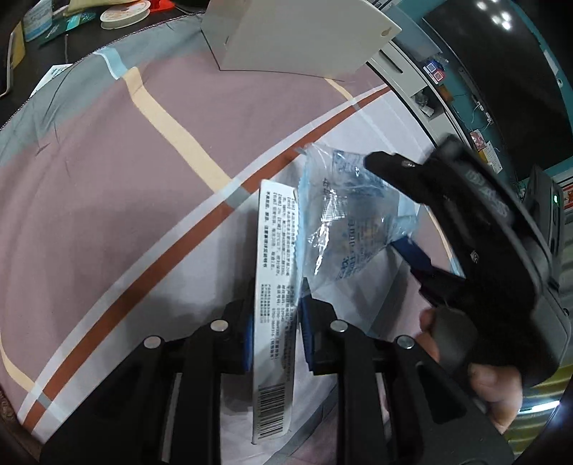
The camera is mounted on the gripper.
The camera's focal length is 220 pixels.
Is point (x=423, y=70) nearer than 200 centimetres to the camera or not? Write 1 for yes and 0 for no.
1

Camera distance of point (x=311, y=383)?
About 13 centimetres.

What's the depth of point (x=264, y=97) in this frame?
Approximately 16 centimetres.

how far between point (x=362, y=239) and point (x=325, y=250)
About 3 centimetres apart.

Could you tell me how far apart point (x=311, y=383) and point (x=326, y=401) really are?
3 centimetres or so.

What's the range from the camera to point (x=326, y=401)?
Looks like 13 centimetres.

